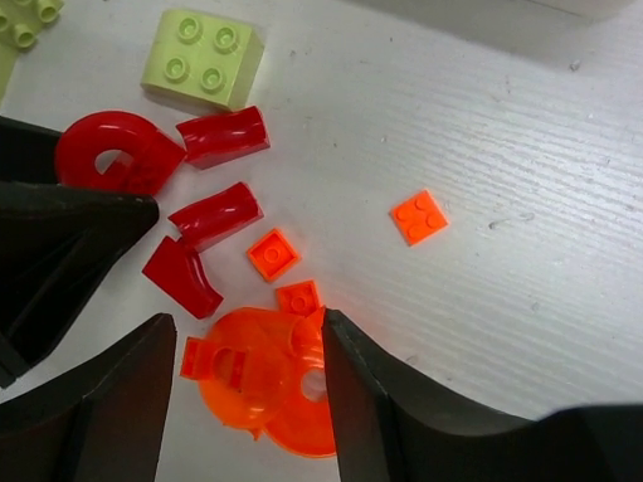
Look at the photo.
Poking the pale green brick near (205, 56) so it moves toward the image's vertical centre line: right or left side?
Left.
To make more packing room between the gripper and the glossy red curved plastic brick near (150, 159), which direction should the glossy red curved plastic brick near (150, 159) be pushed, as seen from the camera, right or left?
Left.
